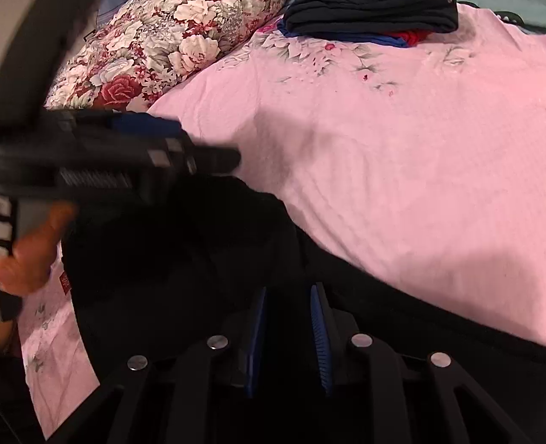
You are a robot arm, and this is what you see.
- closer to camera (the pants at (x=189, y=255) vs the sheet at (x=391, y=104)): the pants
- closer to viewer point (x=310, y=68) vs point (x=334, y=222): point (x=334, y=222)
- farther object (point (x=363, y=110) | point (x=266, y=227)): point (x=363, y=110)
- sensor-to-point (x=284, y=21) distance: 11 inches
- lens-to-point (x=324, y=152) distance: 7 inches
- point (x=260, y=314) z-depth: 4 inches
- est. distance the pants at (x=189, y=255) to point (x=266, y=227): 2 inches
